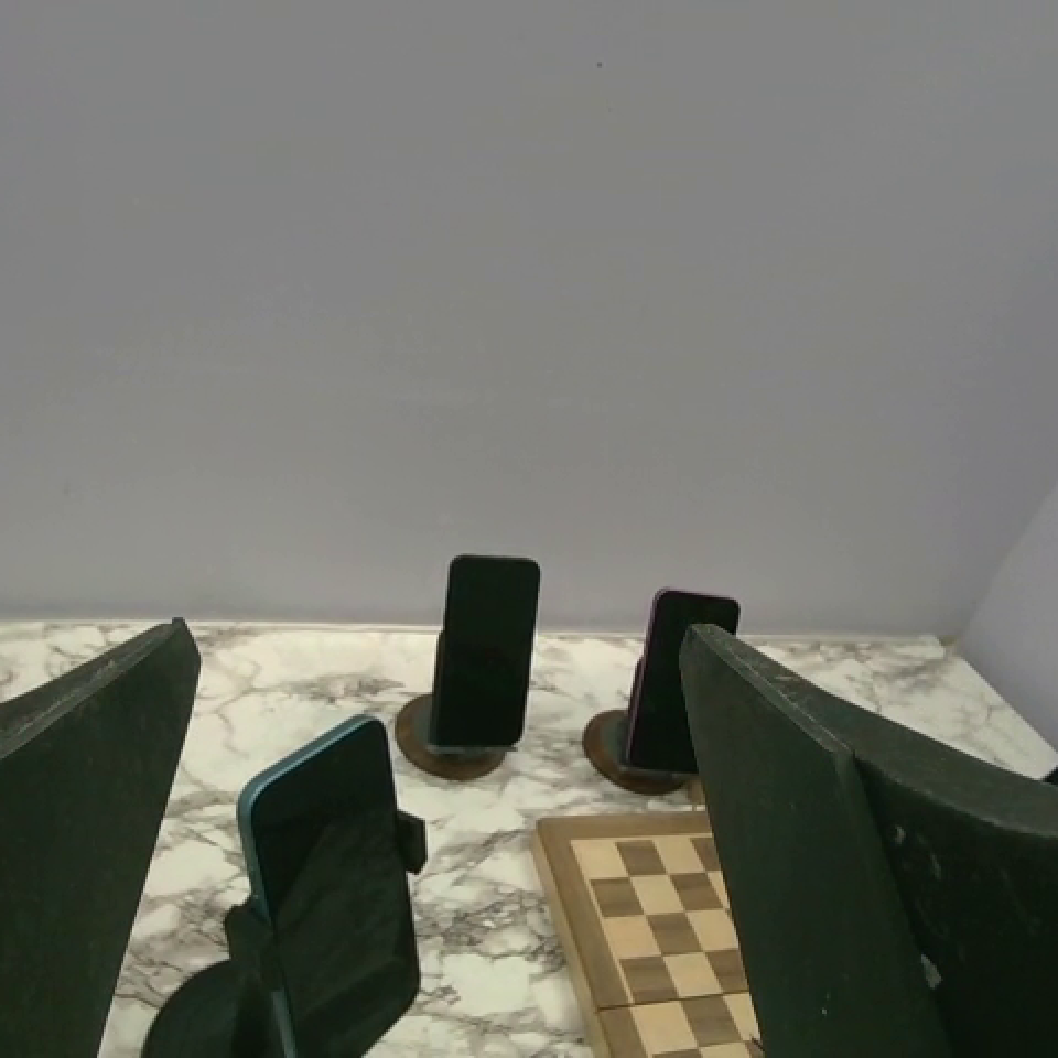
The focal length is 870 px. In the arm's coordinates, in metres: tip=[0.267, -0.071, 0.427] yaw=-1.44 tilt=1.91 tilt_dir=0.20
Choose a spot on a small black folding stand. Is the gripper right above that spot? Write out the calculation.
Small black folding stand: at (214, 1015)
Spot straight below the gripper: below the image
Error right in the image ≈ -0.054 m
Error up in the image ≈ 0.155 m
Image right, in the arm's axes = (cos(yaw), sin(yaw)) = (cos(-1.44), sin(-1.44)) = (0.130, -0.991)
Image up, in the arm's axes = (-sin(yaw), cos(yaw)) = (0.991, 0.130)
Move = error right · image right + error up · image up = -0.054 · (0.130, -0.991) + 0.155 · (0.991, 0.130) = (0.147, 0.074) m
New position = tip + move = (0.267, -0.071) + (0.147, 0.074) = (0.414, 0.003) m
Length of the move = √(0.147² + 0.074²) = 0.165 m
Lined up (within 0.02 m)? 0.165 ≥ 0.02, so no
